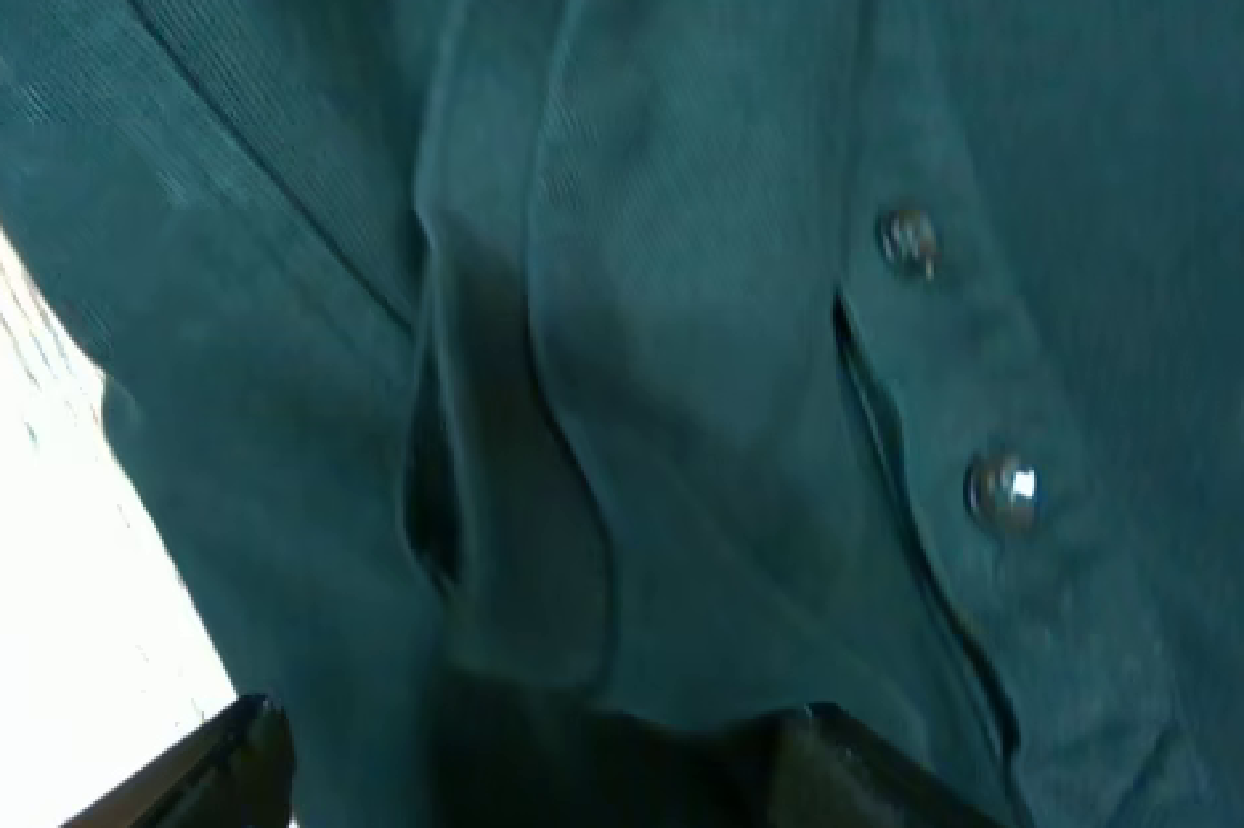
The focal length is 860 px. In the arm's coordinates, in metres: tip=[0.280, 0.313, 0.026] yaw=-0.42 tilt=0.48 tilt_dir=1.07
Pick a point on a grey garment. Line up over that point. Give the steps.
Grey garment: at (553, 417)
Spot straight below the gripper: (522, 696)
Error right in the picture ~ 0.003 m
Error up in the picture ~ 0.037 m
Picture right, in the arm's axes = (cos(yaw), sin(yaw)) = (cos(-0.42), sin(-0.42)) = (0.913, -0.408)
Picture up, in the arm's axes = (-sin(yaw), cos(yaw)) = (0.408, 0.913)
Move = error right * picture right + error up * picture up = 0.003 * (0.913, -0.408) + 0.037 * (0.408, 0.913) = (0.018, 0.033) m
New position = tip + move = (0.280, 0.313) + (0.018, 0.033) = (0.298, 0.346) m
Distance to move = sqrt(0.018**2 + 0.033**2) = 0.038 m
Lined up before the move (within 0.02 m)? 0.038 >= 0.02, so no
